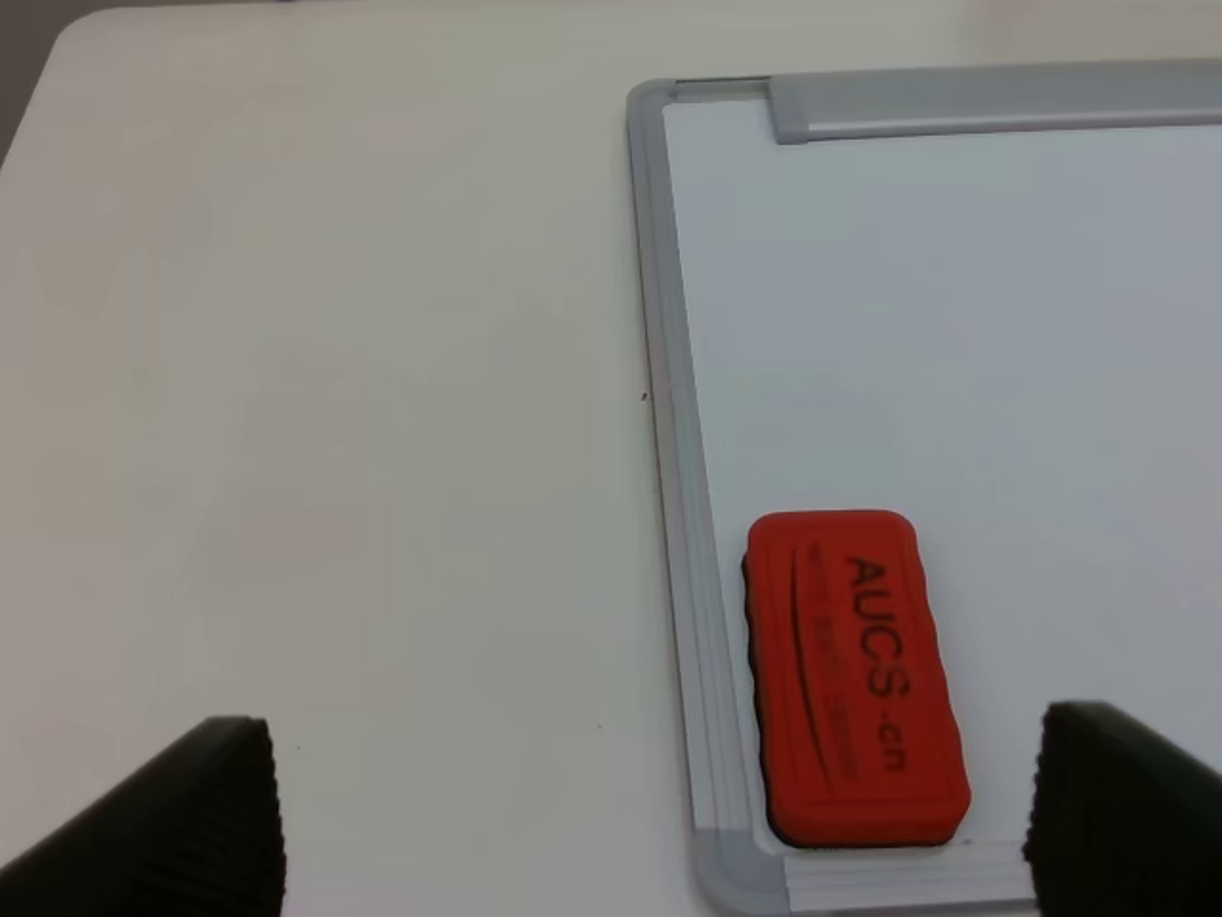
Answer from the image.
Question: How wide does the eraser measure?
A: 57 mm
B: 365 mm
C: 106 mm
D: 196 mm
Answer: A

Question: How long would the eraser be if I held it up to a ruler?
A: 108 mm
B: 160 mm
Answer: A

Question: How far does the eraser lie from the point of view of this shot?
A: 616 mm
B: 348 mm
Answer: B

